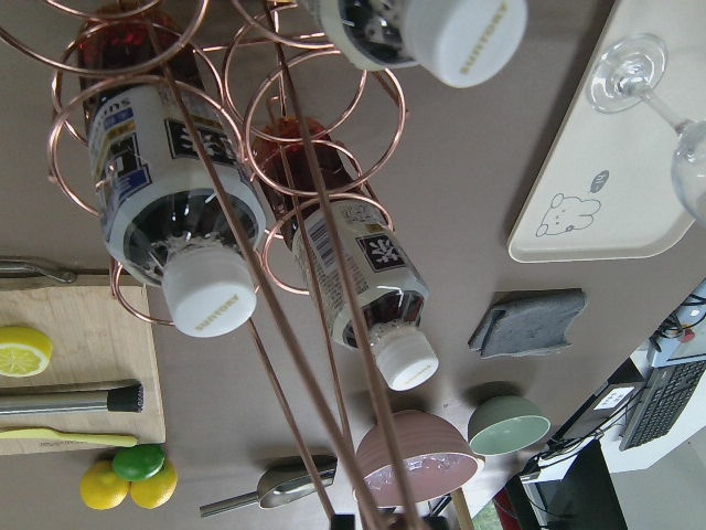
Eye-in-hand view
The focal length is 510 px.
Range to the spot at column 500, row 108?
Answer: 43.9 centimeters
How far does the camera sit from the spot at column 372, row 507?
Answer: 17.2 centimeters
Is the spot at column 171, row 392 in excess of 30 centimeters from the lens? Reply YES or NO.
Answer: YES
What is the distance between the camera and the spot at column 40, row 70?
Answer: 34.8 centimeters
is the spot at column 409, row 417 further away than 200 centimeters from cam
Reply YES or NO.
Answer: NO
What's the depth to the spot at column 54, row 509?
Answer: 84.6 centimeters
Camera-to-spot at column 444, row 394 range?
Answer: 80.4 centimeters
